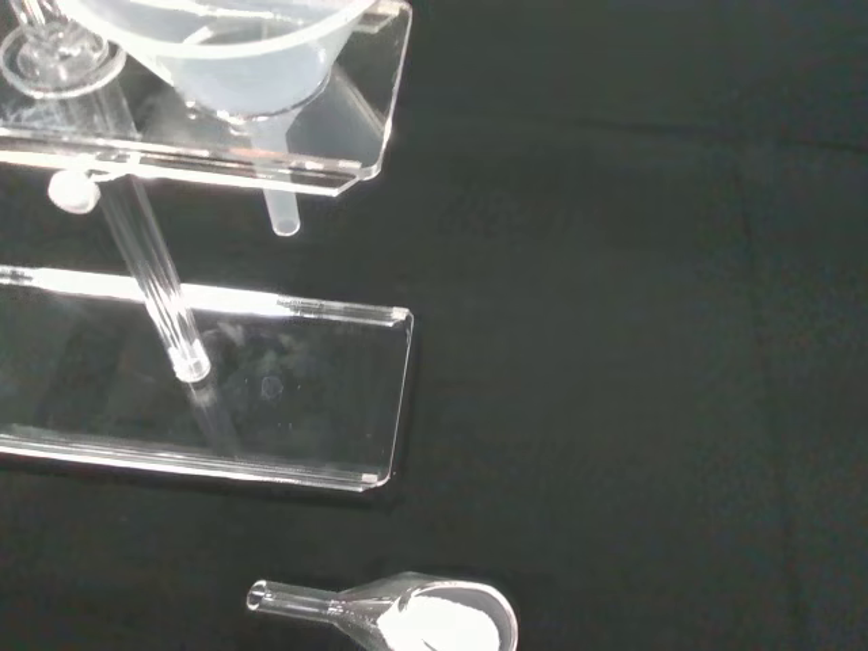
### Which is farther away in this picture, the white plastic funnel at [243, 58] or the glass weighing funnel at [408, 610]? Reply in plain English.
The more distant is the glass weighing funnel.

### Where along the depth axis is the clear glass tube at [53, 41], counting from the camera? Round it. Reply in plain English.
It's roughly 24 cm from the lens.

